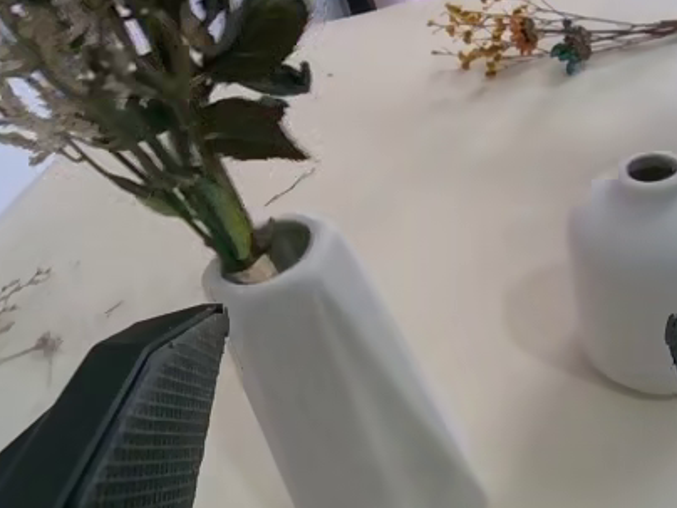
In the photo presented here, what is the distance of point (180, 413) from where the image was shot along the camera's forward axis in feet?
0.28

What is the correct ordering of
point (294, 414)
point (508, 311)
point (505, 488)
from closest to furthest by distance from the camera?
point (294, 414) < point (505, 488) < point (508, 311)

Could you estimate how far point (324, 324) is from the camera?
0.616 feet

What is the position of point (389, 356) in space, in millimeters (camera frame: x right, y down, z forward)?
(16, 32, 208)

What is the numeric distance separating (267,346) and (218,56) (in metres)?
0.08

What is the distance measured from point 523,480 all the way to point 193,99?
19.8 centimetres

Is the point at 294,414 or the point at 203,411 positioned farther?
the point at 294,414

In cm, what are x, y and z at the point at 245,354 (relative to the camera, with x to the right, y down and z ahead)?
(-2.7, 3.0, 19.5)

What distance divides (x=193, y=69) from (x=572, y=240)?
6.33 inches

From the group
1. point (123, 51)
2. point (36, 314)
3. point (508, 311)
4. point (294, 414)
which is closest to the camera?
point (123, 51)

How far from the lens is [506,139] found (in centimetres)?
49.3

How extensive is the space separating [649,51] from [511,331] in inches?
12.70

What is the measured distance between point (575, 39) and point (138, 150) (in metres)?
0.43

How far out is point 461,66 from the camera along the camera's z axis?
1.991 feet

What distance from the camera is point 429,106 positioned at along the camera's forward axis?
1.899ft

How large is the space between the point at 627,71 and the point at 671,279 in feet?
1.11

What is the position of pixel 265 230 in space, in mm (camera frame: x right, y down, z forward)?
(-22, -7, 206)

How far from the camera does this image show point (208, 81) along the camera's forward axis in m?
0.17

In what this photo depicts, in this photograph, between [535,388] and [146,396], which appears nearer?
[146,396]

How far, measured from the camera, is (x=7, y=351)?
0.49 meters

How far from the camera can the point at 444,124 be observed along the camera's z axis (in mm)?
543

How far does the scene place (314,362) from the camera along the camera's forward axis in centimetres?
19.3

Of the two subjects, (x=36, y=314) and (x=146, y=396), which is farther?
(x=36, y=314)
